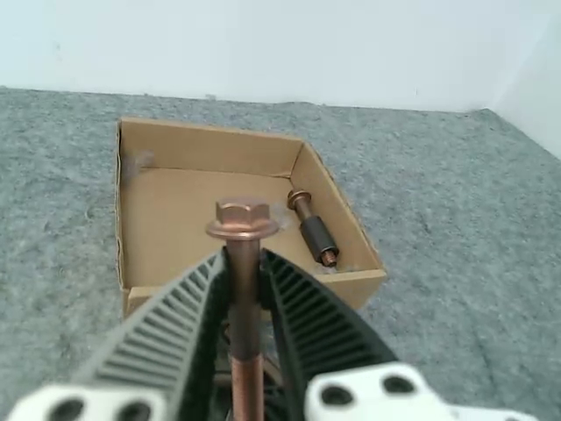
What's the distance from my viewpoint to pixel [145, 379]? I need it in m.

0.078 m

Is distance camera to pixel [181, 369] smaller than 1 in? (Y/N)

N

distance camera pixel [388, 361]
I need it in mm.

81 mm

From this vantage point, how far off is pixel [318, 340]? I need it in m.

0.089 m

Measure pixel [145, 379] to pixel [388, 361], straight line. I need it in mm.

49 mm

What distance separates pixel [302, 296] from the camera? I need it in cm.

10.3 cm

